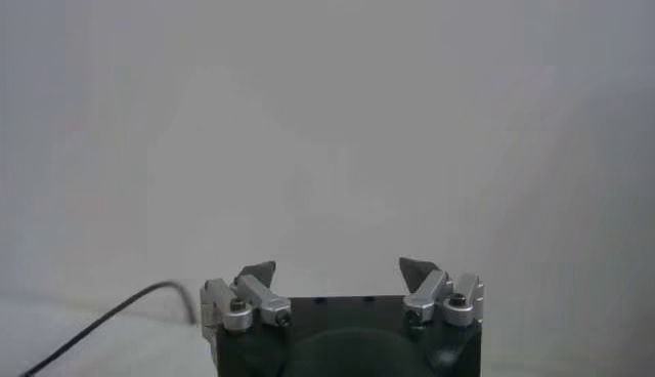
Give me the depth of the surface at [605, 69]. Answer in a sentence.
The surface at [605, 69] lies at roughly 37.5 cm from the camera.
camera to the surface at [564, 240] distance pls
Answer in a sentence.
The camera sees the surface at [564, 240] at a depth of 41.8 cm.
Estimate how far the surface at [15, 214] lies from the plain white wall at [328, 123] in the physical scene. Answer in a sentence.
Taking depth into account, the plain white wall at [328, 123] and the surface at [15, 214] are 52.8 cm apart.
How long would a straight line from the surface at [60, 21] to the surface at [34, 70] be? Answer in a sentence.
The direct distance between the surface at [60, 21] and the surface at [34, 70] works out to 8.3 cm.
